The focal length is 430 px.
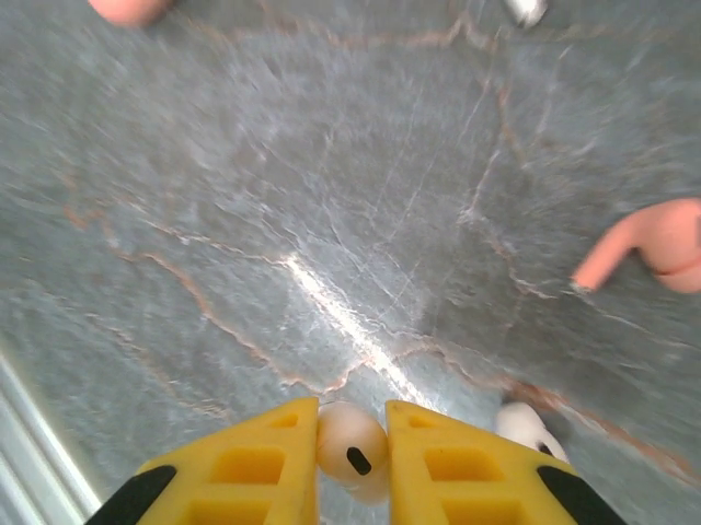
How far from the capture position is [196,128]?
0.160m

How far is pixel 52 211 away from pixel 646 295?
0.236 meters

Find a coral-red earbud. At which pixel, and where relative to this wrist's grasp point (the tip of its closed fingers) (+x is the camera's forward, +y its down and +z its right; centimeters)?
(646, 245), offset (0.7, -3.8, 6.9)

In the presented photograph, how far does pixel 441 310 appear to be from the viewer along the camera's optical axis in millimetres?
130

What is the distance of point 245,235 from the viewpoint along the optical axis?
0.511 ft

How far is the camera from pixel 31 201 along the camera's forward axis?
0.203 metres

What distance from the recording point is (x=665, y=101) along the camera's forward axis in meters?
0.104

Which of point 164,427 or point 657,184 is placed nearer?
point 657,184

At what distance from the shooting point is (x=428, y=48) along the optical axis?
0.410 feet

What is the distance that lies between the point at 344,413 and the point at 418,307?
54 millimetres

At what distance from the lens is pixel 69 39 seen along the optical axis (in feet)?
0.601

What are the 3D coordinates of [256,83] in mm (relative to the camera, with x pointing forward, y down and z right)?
(149, -61, -34)

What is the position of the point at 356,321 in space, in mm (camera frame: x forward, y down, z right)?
(141, 20, 1)

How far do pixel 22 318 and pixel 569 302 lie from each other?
0.246 m

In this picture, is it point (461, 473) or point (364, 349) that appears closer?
point (461, 473)

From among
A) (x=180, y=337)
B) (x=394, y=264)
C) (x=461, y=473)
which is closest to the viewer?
(x=461, y=473)

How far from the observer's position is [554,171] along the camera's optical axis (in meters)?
0.115

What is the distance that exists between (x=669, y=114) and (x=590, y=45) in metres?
0.026
